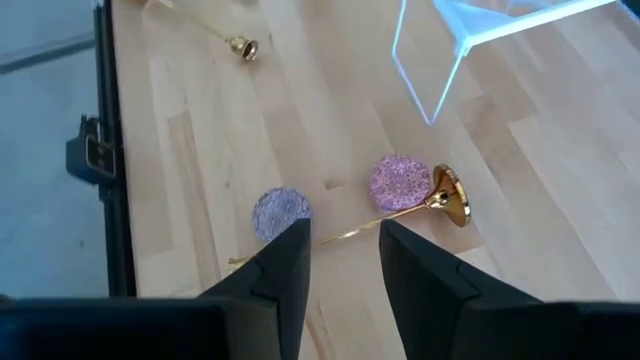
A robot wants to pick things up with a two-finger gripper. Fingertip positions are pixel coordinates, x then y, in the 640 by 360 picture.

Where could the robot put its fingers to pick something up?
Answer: [[237, 70], [249, 37]]

